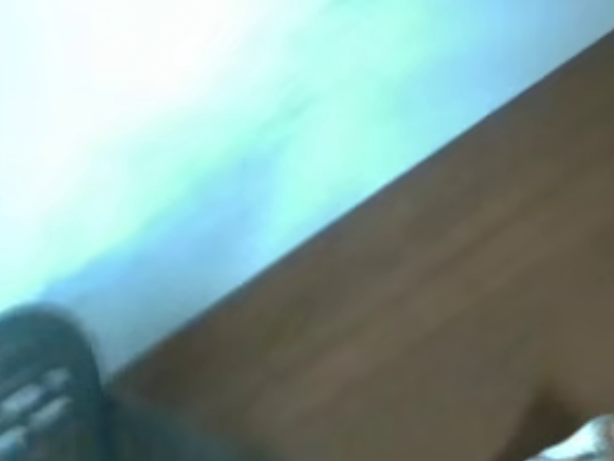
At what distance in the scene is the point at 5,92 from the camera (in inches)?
20.00

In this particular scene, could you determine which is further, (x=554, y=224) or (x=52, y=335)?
(x=554, y=224)

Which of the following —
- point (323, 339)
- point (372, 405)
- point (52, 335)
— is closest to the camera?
point (52, 335)

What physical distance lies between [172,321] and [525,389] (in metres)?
0.345

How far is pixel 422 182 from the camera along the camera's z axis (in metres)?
0.663

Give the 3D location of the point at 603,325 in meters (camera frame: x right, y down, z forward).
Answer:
(0.211, 0.068, 0.522)

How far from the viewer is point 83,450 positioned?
349mm

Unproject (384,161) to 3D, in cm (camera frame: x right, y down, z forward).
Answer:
(6.9, -6.0, 66.0)

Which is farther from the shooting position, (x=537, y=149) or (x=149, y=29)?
(x=537, y=149)

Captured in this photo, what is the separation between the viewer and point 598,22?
2.012ft

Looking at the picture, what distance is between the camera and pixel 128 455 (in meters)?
0.372

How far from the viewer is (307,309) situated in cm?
67.0

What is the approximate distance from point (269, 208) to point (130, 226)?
0.114 metres

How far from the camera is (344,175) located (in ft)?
2.156

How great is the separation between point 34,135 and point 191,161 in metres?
0.112

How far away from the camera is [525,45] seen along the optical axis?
60.9 centimetres

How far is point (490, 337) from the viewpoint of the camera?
56.5cm

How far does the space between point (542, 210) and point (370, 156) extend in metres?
0.152

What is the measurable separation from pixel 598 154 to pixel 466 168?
111 millimetres

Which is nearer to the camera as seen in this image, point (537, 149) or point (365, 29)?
point (365, 29)

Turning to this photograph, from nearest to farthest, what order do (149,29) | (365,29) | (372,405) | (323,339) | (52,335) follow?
(52,335)
(149,29)
(365,29)
(372,405)
(323,339)

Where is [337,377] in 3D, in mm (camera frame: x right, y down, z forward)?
(27, 120, 623)

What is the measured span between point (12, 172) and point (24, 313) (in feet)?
0.585
